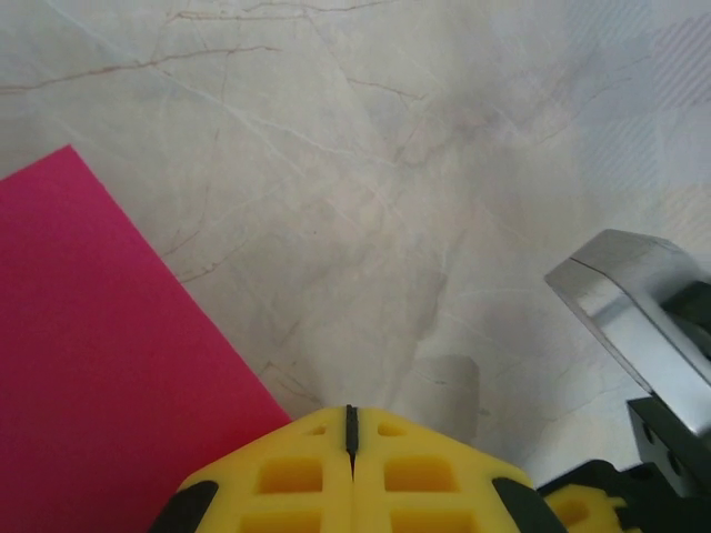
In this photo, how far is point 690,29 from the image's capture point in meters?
0.31

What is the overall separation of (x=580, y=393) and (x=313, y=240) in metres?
0.17

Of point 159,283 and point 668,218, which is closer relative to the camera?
point 159,283

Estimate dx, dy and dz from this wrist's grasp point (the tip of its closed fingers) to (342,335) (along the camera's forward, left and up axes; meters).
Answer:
(0.011, 0.002, 0.019)

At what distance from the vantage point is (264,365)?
9.0 centimetres

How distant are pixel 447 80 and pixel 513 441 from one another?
0.13 metres

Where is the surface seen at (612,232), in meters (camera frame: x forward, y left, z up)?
(0.116, -0.071, 0.010)

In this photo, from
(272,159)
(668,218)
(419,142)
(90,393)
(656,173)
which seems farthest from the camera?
(668,218)

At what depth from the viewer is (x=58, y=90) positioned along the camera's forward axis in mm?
65

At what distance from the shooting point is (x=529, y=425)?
167mm

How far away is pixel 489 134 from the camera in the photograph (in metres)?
0.14

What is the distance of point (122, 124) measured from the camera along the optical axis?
0.07m

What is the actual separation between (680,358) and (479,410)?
69 millimetres

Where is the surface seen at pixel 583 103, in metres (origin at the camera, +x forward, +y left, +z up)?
(0.191, -0.104, 0.073)

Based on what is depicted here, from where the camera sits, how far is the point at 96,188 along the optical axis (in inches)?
2.59

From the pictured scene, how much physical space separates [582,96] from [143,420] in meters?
0.21

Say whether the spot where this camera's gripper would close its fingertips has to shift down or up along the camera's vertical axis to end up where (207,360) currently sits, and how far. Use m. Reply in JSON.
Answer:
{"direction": "up", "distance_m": 0.019}

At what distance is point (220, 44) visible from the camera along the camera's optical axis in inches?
3.21

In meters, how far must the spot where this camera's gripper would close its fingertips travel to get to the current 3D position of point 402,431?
0.02

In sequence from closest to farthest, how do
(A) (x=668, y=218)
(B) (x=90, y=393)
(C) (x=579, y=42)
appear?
(B) (x=90, y=393)
(C) (x=579, y=42)
(A) (x=668, y=218)

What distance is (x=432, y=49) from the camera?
0.400 ft

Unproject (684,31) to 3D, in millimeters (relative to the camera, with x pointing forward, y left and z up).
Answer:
(297, -230, 162)

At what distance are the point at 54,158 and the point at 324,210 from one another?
0.05 metres

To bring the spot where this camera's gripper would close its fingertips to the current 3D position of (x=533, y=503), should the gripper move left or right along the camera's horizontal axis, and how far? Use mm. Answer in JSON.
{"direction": "right", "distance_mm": 24}

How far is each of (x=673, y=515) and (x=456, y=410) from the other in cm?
5.7

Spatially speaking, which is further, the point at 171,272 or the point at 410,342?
the point at 410,342

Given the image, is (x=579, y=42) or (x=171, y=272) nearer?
(x=171, y=272)
